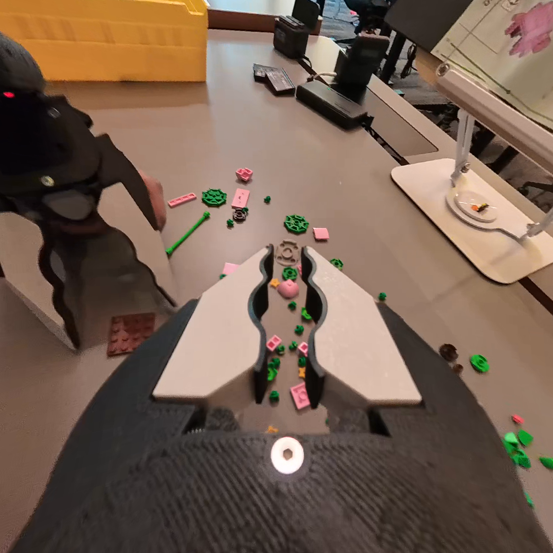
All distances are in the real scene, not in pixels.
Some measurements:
* **the spot at pixel (418, 311) distance from the spot at pixel (455, 442):** 0.245 metres
* **est. distance the spot at pixel (251, 232) to the spot at pixel (218, 73):** 0.397 metres
* **the spot at pixel (29, 261) camera depth:** 0.182 metres
